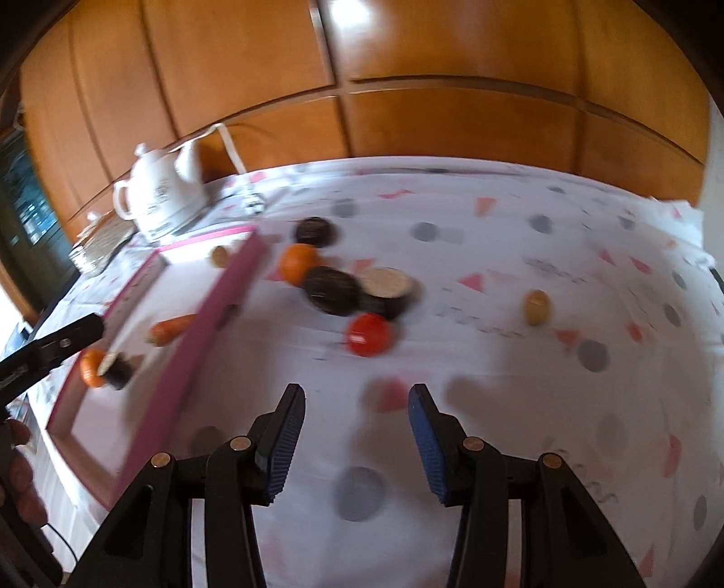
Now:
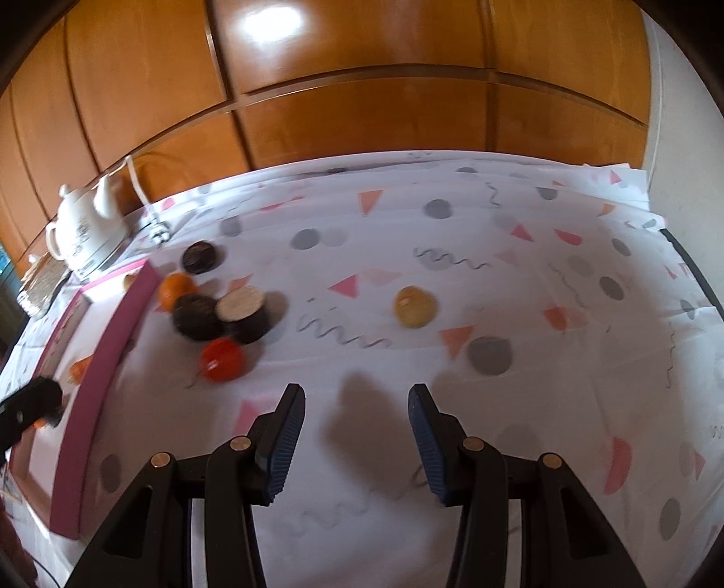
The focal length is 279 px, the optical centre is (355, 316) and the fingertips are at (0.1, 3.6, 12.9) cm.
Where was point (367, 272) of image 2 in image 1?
[489, 272]
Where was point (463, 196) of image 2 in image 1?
[561, 216]
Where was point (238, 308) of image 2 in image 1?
[382, 286]
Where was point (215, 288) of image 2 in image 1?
[337, 265]
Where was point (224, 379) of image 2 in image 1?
[369, 354]
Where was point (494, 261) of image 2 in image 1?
[588, 278]
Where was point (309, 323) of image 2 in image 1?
[446, 310]
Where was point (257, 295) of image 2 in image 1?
[399, 276]
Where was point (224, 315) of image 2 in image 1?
[372, 291]
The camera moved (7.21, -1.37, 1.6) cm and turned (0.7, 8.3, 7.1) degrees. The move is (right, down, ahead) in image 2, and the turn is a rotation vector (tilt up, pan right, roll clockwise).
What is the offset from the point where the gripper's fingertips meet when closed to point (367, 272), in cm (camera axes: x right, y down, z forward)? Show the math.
Match in image 1: (489, 272)
Lens distortion: too large to triangulate
Depth: about 22.9 cm
Right of the camera = (x - centre x) * depth / focal length = (367 - 355) * 22.9 / 279 = 1.0 cm
Down from the camera = (y - centre y) * depth / focal length = (272 - 316) * 22.9 / 279 = -3.6 cm
From the fingertips = (right, down, depth) - fingertips = (1.0, -3.6, 22.9) - (0.1, 3.6, 12.9) = (0.9, -7.2, 10.0) cm
Would closing now pinch that exact spot? no
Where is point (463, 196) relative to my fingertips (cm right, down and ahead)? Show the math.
Match in image 1: (561, 216)
Lens distortion: too large to triangulate
Depth: about 26.0 cm
Right of the camera: about 11.4 cm
Down from the camera: about -12.7 cm
From the fingertips = (right, down, depth) - fingertips = (11.4, -12.7, 26.0) - (0.1, 3.6, 12.9) = (11.3, -16.3, 13.1) cm
Would closing now pinch that exact spot? no
